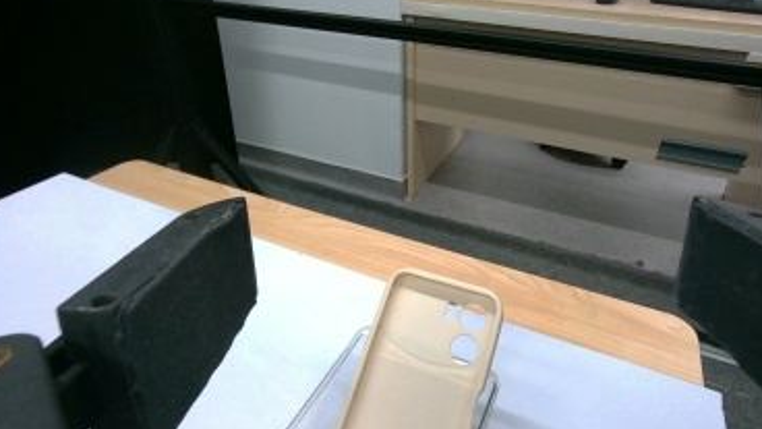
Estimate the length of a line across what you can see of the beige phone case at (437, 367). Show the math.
True span ≈ 7.9 cm
Edges: (368, 346), (485, 382)
Span in pixels = √((485 - 368)² + (382 - 346)²) = 122 px
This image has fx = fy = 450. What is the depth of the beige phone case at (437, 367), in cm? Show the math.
Distance = focal length × true span / span in pixels = 450 × 7.9 / 122 = 29.1 cm
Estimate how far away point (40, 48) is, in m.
1.23
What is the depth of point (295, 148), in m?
1.86
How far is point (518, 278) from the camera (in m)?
0.49
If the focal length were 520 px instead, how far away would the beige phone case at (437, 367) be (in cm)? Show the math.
Distance = focal length × true span / span in pixels = 520 × 7.9 / 122 = 33.7 cm
